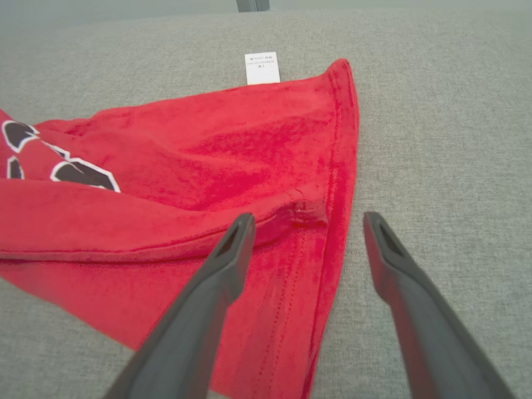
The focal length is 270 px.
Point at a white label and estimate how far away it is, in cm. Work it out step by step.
Pixel: (260, 62)
Edge pixels: (246, 69), (277, 66)
Apparent span = √((277 - 246)² + (69 - 66)²) = 31 px
Actual span ≈ 2.6 cm
Distance = focal length · actual span / apparent span = 270 · 2.6 / 31 = 22.6 cm
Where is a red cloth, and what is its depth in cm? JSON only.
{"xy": [194, 159], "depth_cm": 16.8}
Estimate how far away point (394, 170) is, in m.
0.177
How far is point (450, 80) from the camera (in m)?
0.227
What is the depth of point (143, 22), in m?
0.326
